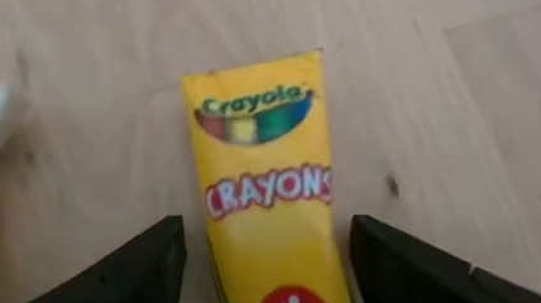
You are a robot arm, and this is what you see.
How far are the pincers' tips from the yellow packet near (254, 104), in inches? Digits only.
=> 1.4
